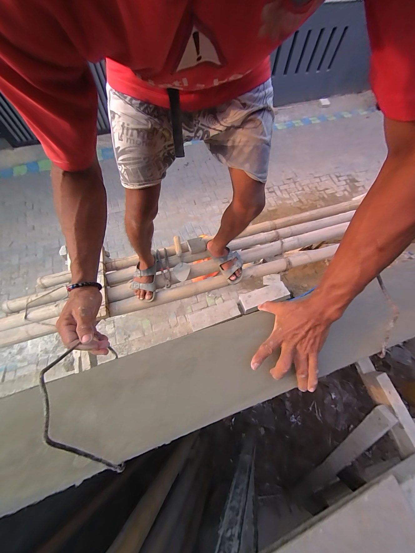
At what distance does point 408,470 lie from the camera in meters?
0.562

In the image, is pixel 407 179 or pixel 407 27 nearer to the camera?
pixel 407 27

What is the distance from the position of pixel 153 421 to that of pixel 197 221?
8.764ft

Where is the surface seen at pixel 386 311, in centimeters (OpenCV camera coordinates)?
(34.4, 6.7, 37.5)

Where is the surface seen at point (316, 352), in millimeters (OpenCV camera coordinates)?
(187, 131, 336)

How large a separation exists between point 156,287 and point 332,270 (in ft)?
2.493

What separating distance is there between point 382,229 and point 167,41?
0.311 metres

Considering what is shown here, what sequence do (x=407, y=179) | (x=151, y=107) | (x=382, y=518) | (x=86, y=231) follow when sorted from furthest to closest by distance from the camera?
(x=382, y=518) > (x=151, y=107) > (x=86, y=231) > (x=407, y=179)

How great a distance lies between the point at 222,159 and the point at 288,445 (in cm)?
197.8

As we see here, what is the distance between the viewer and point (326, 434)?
1.409 meters

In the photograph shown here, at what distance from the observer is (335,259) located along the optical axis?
0.995 feet

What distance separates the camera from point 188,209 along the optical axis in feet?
9.082

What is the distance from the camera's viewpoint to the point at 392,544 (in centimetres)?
48.3

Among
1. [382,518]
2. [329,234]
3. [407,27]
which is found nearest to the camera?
[407,27]

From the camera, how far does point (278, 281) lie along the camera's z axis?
7.677ft

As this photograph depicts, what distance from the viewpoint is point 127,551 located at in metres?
0.564

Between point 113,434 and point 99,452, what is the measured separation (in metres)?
0.026

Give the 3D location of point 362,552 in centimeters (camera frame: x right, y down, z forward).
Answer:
(37.8, 67.3, 47.5)

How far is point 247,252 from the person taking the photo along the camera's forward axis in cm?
98.3

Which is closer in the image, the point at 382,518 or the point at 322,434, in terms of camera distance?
the point at 382,518

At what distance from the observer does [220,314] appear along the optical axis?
2.138 m

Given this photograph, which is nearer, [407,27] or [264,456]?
[407,27]

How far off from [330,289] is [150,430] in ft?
1.194
